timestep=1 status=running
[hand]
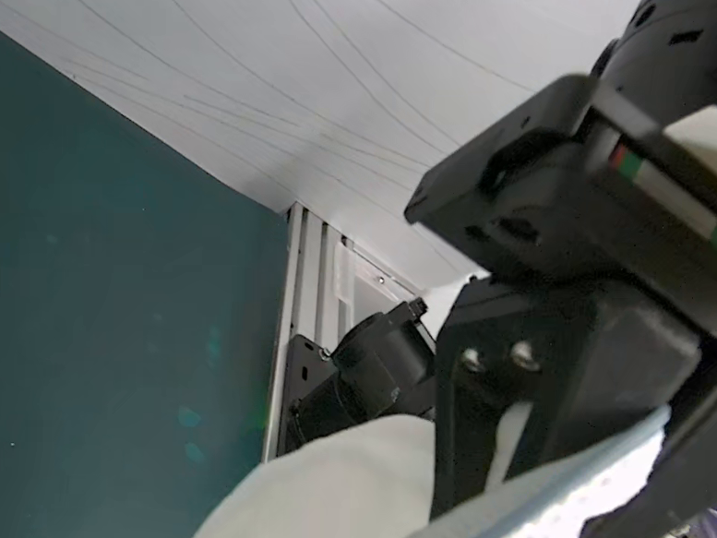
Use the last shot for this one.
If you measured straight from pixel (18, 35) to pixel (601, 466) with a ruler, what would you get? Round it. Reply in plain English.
Just about 0.68 metres.
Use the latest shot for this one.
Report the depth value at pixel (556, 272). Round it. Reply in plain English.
About 0.15 metres from the camera.
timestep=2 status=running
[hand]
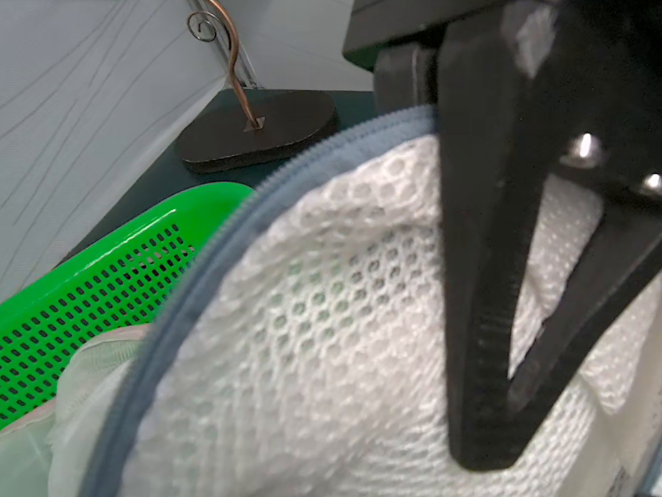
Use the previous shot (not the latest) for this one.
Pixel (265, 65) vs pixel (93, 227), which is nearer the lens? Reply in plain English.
It's pixel (93, 227).
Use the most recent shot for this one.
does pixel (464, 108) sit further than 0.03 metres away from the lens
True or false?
true
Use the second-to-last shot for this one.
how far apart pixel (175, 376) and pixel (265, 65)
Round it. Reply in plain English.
About 0.33 metres apart.
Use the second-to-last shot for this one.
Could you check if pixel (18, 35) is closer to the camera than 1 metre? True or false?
true
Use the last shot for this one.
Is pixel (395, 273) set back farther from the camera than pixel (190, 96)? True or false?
false
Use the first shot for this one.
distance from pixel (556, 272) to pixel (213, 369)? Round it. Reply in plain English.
It's about 0.39 metres.
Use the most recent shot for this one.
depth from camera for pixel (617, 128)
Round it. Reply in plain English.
Maybe 0.07 metres.
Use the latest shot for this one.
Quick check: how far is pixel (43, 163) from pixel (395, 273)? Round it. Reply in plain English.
The distance is about 0.67 metres.
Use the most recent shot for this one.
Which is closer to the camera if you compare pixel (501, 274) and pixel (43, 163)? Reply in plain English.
It's pixel (501, 274).
